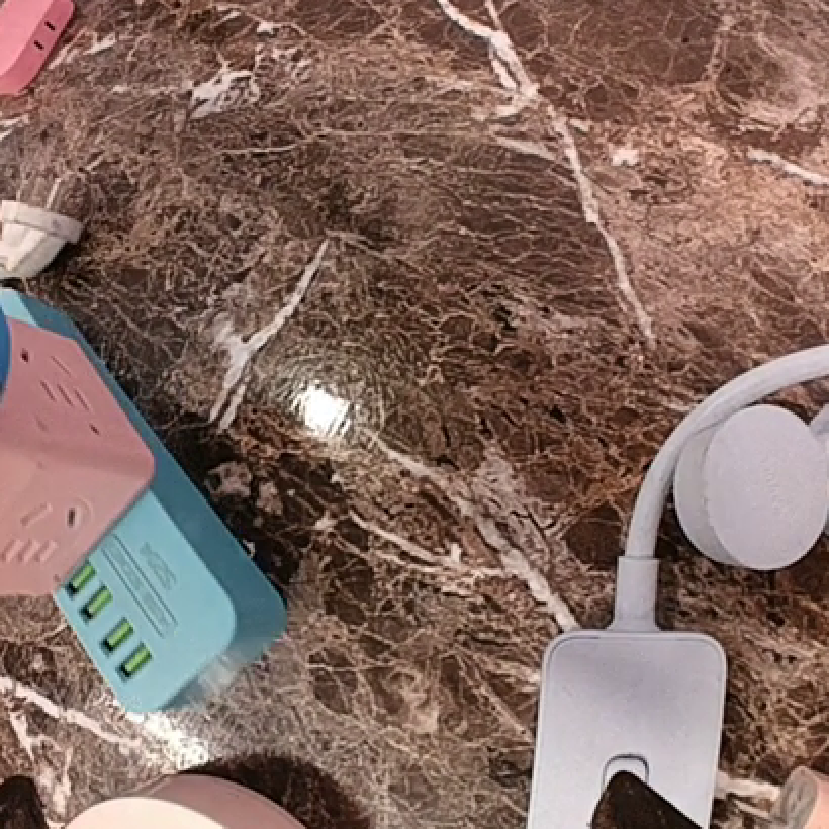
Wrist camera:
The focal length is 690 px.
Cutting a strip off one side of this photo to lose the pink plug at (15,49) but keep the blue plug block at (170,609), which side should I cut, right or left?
Left
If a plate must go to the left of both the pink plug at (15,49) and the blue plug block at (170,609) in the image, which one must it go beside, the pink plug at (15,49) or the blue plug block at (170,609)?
The pink plug
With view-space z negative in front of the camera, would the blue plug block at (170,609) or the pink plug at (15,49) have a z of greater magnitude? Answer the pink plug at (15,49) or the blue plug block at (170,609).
The pink plug
